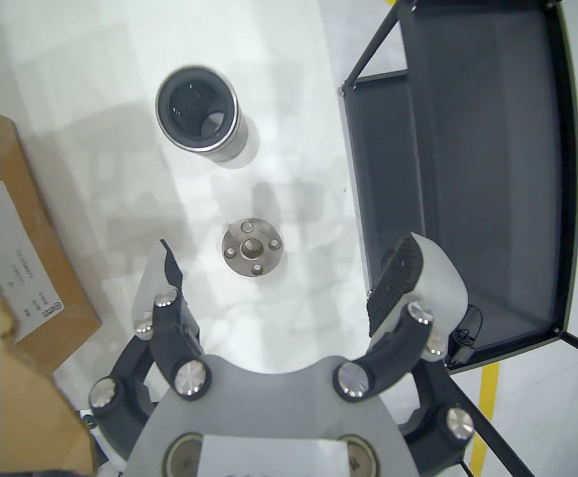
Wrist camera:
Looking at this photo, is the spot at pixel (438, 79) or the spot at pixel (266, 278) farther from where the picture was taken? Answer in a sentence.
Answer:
That's the spot at pixel (438, 79).
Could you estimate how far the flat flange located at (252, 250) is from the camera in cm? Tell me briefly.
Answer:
Close to 20.7 cm.
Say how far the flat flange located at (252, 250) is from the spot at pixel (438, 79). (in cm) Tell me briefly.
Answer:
About 48.8 cm, straight-line.
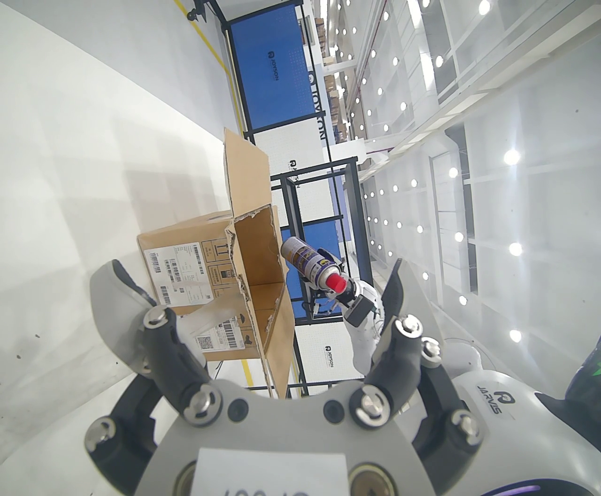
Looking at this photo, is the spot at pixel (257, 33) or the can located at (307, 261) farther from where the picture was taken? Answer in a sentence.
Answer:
That's the spot at pixel (257, 33).
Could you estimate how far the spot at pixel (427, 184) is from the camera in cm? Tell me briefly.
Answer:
Close to 466.9 cm.
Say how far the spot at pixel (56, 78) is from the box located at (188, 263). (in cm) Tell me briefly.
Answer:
About 28.3 cm, straight-line.
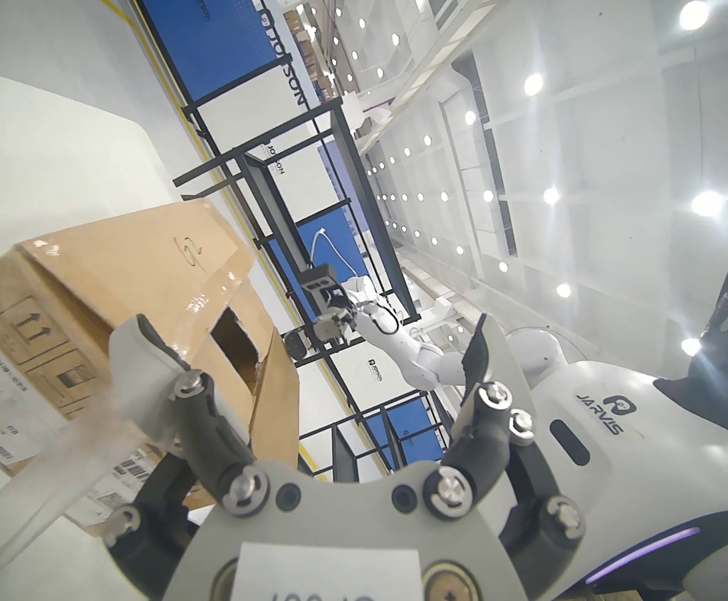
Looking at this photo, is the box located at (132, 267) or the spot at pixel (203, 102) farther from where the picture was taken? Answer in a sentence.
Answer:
That's the spot at pixel (203, 102).
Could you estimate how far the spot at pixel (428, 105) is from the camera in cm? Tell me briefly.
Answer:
Close to 456.2 cm.
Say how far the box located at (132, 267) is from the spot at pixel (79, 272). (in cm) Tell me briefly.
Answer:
About 4.3 cm, straight-line.
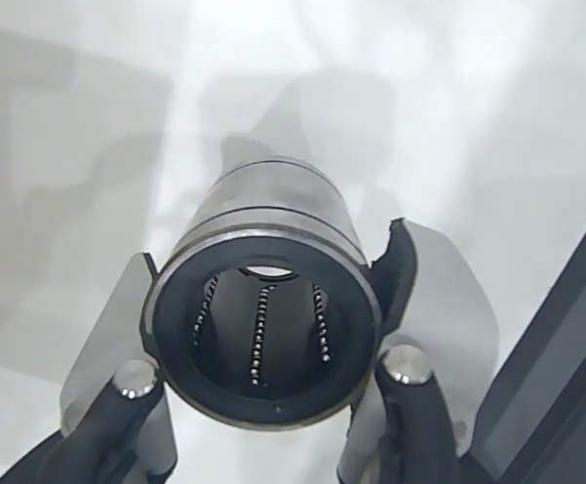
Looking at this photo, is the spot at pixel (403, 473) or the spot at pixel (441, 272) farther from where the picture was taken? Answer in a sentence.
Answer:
That's the spot at pixel (441, 272).
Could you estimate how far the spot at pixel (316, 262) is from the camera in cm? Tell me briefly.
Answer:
Close to 9.9 cm.
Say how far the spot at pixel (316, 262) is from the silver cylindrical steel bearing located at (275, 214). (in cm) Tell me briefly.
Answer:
About 1.4 cm, straight-line.
